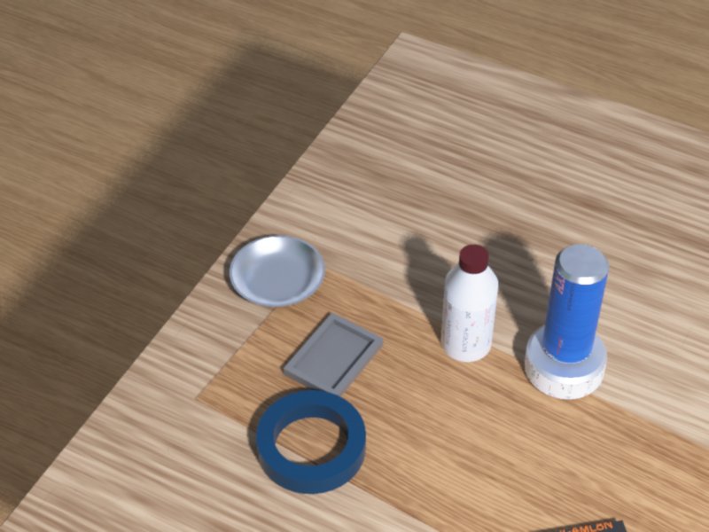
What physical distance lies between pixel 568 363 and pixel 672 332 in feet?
0.49

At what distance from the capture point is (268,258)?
154.8cm

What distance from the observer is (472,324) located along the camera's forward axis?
1405 millimetres

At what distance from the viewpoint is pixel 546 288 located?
4.999ft

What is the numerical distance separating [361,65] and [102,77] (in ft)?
1.99

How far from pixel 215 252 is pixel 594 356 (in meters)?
1.45

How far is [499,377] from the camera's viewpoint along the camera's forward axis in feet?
4.71

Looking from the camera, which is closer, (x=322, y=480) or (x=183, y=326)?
(x=322, y=480)

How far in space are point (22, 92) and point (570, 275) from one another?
207.4 cm

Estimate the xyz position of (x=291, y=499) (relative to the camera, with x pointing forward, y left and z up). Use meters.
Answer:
(1.338, 0.063, -0.233)

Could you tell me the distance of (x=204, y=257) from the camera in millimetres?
2744

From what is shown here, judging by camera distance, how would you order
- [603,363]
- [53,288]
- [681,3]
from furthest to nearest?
[681,3]
[53,288]
[603,363]

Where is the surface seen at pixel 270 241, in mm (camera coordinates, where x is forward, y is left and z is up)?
(1550, 97, 28)

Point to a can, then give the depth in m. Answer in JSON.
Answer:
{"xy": [562, 373], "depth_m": 1.396}

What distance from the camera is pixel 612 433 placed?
138.8 cm

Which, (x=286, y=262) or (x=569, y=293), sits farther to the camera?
(x=286, y=262)

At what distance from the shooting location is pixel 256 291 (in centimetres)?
151.5

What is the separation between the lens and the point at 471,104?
1736 millimetres
